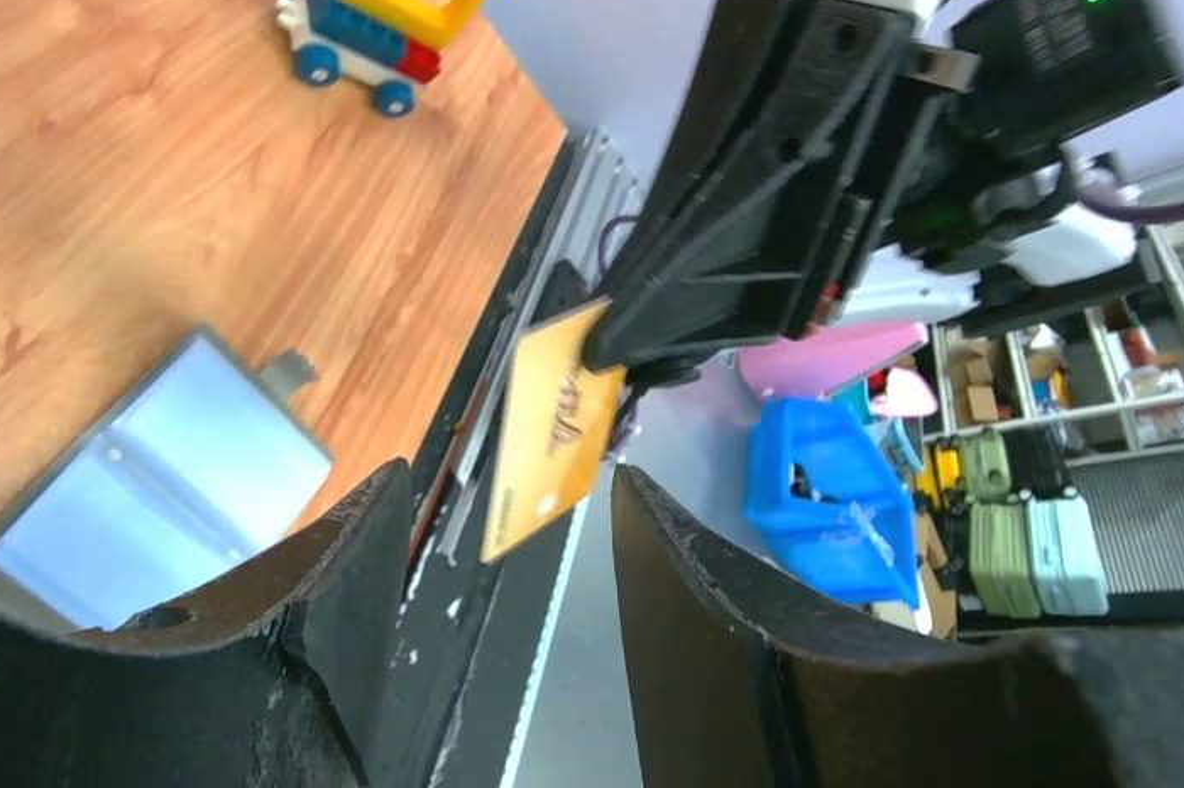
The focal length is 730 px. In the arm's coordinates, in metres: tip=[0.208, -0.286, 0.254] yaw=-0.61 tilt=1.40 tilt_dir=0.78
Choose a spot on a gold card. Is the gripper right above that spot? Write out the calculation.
Gold card: at (560, 399)
Spot straight below the gripper: (99, 591)
Offset right in the image ≈ 0.045 m
Offset up in the image ≈ 0.038 m
Image right, in the arm's axes = (cos(yaw), sin(yaw)) = (cos(-0.61), sin(-0.61)) = (0.820, -0.573)
Image up, in the arm's axes = (-sin(yaw), cos(yaw)) = (0.573, 0.820)
Move = offset right × image right + offset up × image up = 0.045 × (0.820, -0.573) + 0.038 × (0.573, 0.820) = (0.059, 0.005) m
Goal = tip + move = (0.208, -0.286) + (0.059, 0.005) = (0.267, -0.281) m
Distance to move = √(0.059² + 0.005²) = 0.059 m
Lined up (within 0.02 m)? 0.059 ≥ 0.02, so no
